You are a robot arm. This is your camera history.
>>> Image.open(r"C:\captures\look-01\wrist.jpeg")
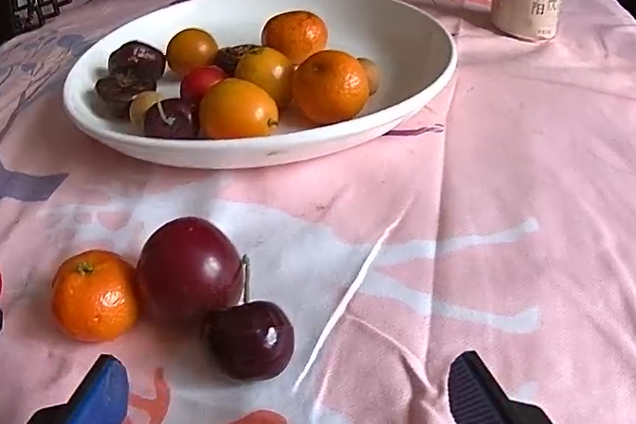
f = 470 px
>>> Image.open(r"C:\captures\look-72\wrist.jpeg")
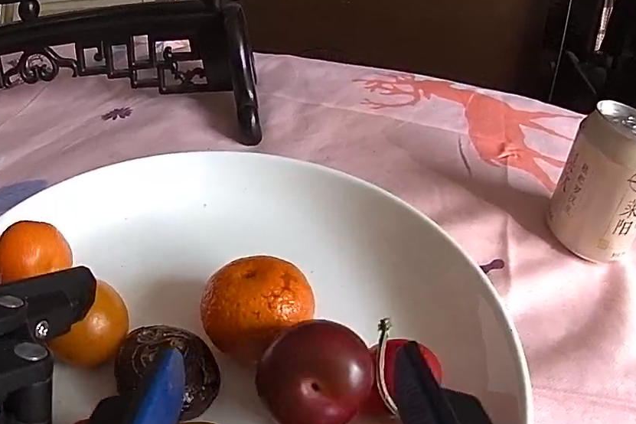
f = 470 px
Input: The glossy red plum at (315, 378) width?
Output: It measures about 3.9 centimetres.
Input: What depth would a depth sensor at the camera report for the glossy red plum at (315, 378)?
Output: Close to 14.4 centimetres.
